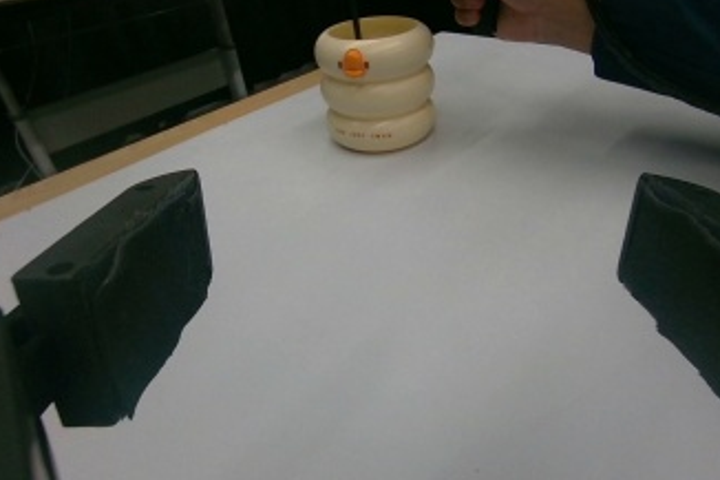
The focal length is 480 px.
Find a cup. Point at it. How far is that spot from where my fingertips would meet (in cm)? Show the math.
Where the fingertips would meet: at (403, 193), depth ≈ 10.8 cm
Cup: at (376, 80), depth ≈ 39.6 cm
Ahead = object depth - fingertip depth = 39.6 - 10.8 = 28.8 cm
Right of the fingertips ≈ -1.0 cm
Down from the fingertips ≈ -10.6 cm
Distance = √(ahead² + right² + down²) = √(28.8² + (-1.0)² + (-10.6)²) = 30.7 cm
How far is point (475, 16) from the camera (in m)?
0.374
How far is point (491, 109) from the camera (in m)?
0.495
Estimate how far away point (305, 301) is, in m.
0.288
